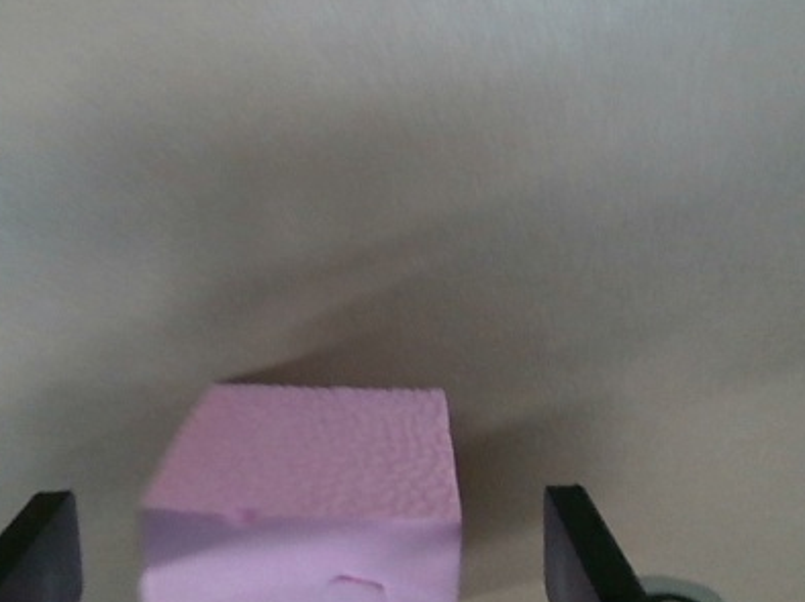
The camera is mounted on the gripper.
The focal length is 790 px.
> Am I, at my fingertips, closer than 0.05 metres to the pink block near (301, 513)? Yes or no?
yes
